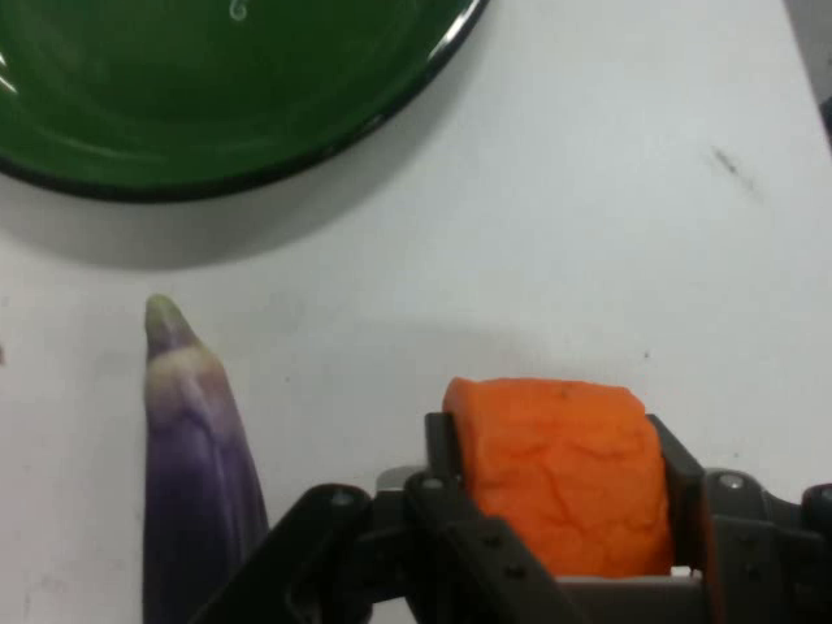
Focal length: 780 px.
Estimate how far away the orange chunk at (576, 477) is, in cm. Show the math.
Physical size ≈ 3.8 cm
Endpoints: (464, 477), (664, 477)
Size in pixels = 664 - 464 = 200 px
Distance from the camera = focal length × physical size / size in pixels = 780 × 3.8 / 200 = 14.8 cm
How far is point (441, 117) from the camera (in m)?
0.268
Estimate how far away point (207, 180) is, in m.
0.236
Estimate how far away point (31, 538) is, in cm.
24.6
